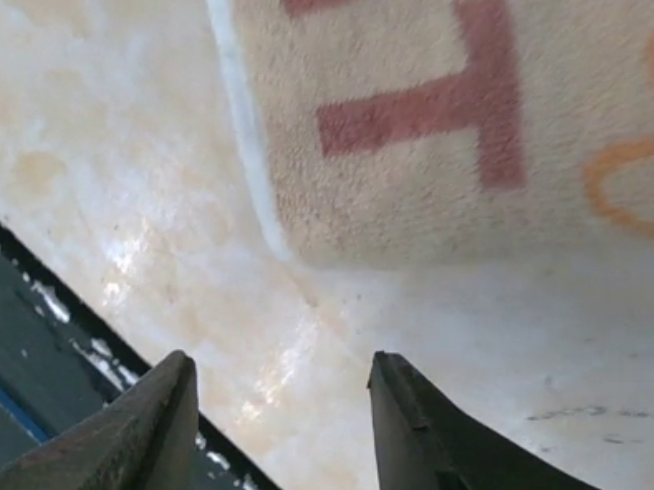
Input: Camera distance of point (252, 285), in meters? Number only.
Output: 0.189
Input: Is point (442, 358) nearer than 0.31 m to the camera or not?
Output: yes
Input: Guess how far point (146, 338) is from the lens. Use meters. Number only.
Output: 0.219
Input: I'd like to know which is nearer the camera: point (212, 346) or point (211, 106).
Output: point (211, 106)
